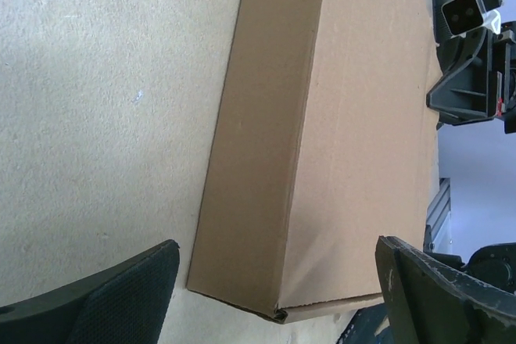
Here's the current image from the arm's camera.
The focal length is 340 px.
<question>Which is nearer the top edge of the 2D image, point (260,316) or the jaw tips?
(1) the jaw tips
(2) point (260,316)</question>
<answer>1</answer>
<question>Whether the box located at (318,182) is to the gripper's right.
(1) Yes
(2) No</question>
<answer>1</answer>
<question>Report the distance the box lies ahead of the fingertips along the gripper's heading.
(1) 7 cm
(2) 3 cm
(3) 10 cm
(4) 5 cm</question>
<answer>2</answer>
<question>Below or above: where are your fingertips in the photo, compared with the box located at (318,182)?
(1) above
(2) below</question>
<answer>2</answer>
